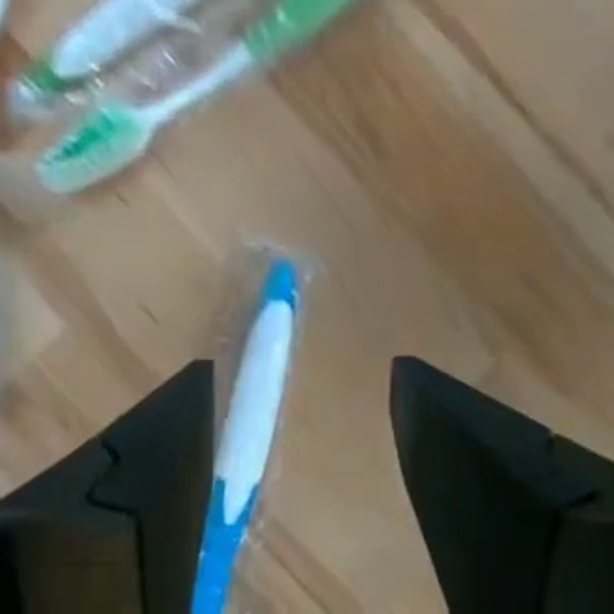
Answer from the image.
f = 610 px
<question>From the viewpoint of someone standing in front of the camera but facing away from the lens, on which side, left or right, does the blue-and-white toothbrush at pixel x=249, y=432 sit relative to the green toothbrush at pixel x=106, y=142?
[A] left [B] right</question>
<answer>B</answer>
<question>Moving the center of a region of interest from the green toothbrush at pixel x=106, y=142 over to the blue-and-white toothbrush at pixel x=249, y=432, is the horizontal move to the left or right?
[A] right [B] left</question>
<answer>A</answer>
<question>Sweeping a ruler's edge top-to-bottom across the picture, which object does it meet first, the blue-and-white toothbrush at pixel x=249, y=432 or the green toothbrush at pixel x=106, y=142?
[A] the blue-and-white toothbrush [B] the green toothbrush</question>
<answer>B</answer>
